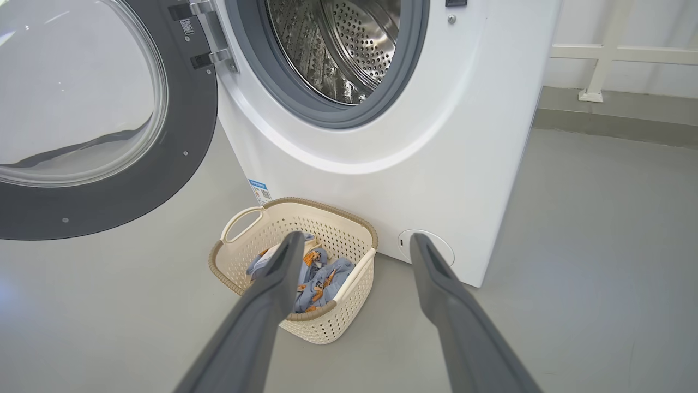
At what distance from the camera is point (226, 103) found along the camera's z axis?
21.49 inches

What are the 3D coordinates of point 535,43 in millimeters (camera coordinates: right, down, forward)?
(171, -137, 237)

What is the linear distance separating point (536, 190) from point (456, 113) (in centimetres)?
51.5

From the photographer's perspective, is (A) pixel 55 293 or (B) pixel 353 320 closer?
(B) pixel 353 320

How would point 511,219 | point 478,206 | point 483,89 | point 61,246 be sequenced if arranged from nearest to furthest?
point 483,89 → point 478,206 → point 511,219 → point 61,246

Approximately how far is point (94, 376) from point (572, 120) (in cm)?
135.1

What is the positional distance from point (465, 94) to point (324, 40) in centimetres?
43.8

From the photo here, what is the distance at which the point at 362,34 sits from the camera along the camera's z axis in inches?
24.78

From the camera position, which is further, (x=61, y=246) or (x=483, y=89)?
(x=61, y=246)

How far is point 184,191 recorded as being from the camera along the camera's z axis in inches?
37.04

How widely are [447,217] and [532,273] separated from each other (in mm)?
245

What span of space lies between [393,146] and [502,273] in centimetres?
33.6

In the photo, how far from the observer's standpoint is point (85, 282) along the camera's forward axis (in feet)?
2.148

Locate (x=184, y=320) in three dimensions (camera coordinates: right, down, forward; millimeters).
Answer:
(-327, 252, 536)

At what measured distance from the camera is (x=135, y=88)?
0.407 m

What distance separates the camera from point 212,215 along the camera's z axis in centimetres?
80.3

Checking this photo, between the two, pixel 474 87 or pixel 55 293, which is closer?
pixel 474 87

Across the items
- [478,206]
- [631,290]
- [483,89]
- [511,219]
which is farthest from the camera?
[511,219]

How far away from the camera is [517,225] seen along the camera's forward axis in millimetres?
599

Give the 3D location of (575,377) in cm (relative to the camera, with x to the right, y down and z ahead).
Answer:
(32.7, 26.0, 36.7)

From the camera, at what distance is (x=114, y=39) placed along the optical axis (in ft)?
1.193

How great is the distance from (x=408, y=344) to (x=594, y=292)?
13.48 inches

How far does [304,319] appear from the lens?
0.351 meters
